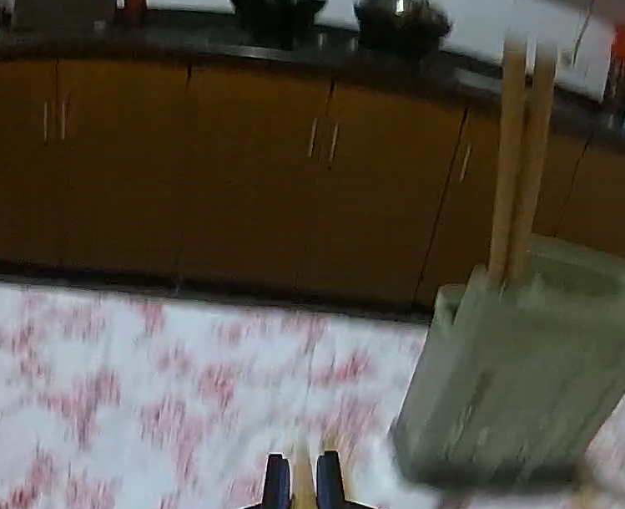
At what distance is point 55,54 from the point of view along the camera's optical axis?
1221mm

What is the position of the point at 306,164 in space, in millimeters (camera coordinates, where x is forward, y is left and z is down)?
(1415, 16, -251)

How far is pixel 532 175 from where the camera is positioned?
174 mm

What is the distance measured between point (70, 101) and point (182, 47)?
0.35m

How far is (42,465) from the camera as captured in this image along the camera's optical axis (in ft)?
0.81

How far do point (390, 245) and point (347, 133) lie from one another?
0.37 m

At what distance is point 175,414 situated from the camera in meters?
0.31

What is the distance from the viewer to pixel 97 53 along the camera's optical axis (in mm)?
1234

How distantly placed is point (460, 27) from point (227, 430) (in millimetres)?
1865

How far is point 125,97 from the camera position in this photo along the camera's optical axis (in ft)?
4.25

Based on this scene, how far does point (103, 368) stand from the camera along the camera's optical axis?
0.33 m

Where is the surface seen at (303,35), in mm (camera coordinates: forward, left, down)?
(1506, 26, -685)

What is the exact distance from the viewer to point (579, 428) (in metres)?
0.28

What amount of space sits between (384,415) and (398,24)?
1379mm

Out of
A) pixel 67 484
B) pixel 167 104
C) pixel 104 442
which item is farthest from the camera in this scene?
pixel 167 104

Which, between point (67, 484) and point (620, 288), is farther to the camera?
point (620, 288)

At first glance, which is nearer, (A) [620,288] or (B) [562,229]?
(A) [620,288]

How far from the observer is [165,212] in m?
1.45

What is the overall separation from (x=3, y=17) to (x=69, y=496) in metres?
2.00

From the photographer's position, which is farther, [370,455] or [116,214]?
[116,214]

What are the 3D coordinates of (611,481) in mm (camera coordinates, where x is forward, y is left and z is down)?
(310, -226, 159)

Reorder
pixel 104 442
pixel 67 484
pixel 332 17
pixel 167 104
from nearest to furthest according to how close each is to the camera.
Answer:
pixel 67 484, pixel 104 442, pixel 167 104, pixel 332 17

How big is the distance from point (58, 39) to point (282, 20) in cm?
64.6
